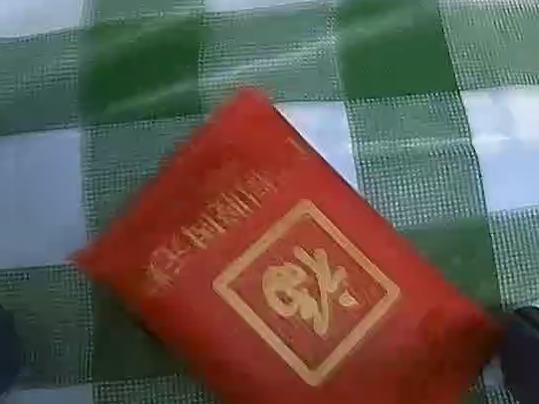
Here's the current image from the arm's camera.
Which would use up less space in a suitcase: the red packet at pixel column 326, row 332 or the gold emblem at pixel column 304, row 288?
the gold emblem
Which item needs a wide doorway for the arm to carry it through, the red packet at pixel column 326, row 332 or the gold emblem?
the red packet
